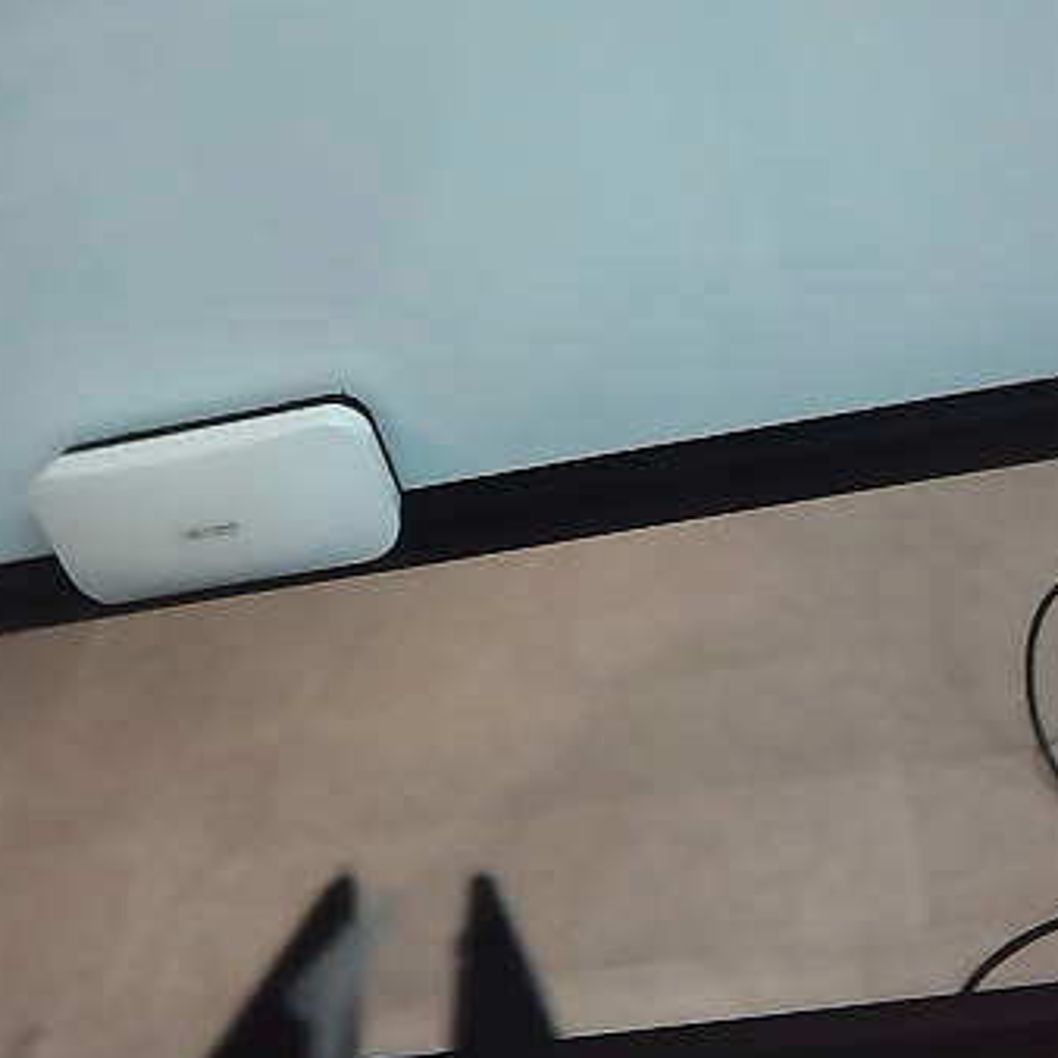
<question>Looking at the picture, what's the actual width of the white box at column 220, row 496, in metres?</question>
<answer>0.062 metres</answer>
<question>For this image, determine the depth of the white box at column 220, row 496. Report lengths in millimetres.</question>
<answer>503 millimetres</answer>
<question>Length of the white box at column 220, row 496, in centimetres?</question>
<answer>13.3 centimetres</answer>
